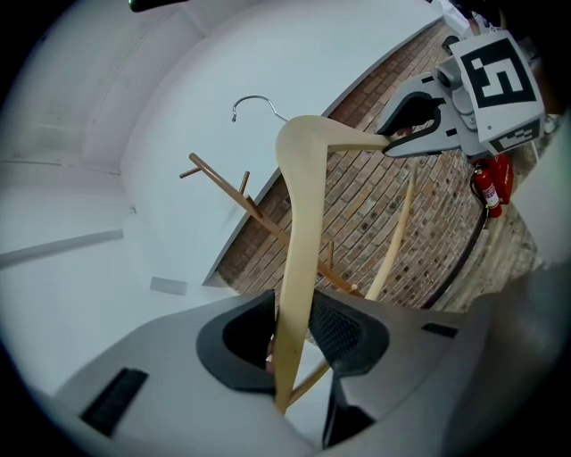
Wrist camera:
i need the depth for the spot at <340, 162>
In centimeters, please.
63.6 cm or so.

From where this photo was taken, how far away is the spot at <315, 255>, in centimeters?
It's about 10.2 cm away.

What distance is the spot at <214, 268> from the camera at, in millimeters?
It's roughly 757 mm from the lens.

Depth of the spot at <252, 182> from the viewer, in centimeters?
Looks like 58.9 cm.

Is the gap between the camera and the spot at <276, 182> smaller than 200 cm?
yes

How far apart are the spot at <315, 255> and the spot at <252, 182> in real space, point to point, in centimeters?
Approximately 56.4 cm.

